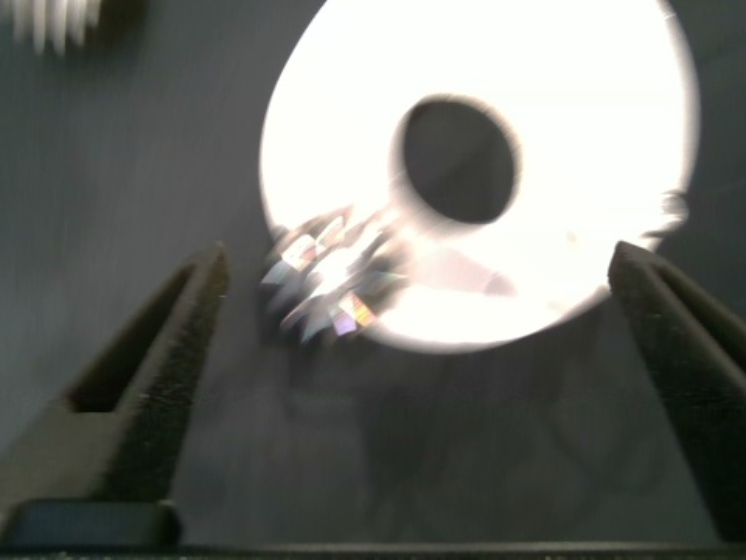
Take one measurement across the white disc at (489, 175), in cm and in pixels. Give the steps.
Real size ≈ 14.8 cm
Edges: (261, 175), (687, 175)
Size in the image = 687 - 261 = 426 px
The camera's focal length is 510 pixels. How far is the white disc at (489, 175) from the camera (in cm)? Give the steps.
Depth = focal length · real size / size in the image = 510 · 14.8 / 426 = 17.7 cm
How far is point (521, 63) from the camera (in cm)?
16.5
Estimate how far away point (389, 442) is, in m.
0.211
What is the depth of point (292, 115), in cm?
17.8
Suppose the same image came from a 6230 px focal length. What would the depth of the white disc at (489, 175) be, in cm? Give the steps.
Depth = focal length · real size / size in the image = 6230 · 14.8 / 426 = 216.4 cm
